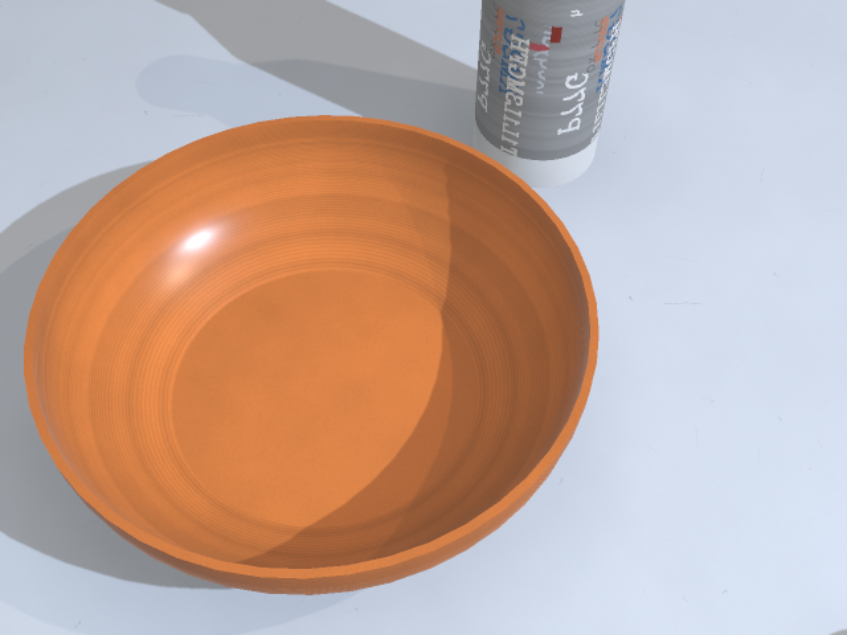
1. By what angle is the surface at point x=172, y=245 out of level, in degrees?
48
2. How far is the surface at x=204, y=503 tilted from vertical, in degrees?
61
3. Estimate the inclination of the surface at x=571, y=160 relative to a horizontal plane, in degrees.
89
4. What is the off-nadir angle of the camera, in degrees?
37
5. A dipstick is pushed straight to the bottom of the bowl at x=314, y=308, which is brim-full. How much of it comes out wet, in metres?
0.043
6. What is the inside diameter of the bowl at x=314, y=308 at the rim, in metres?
0.163
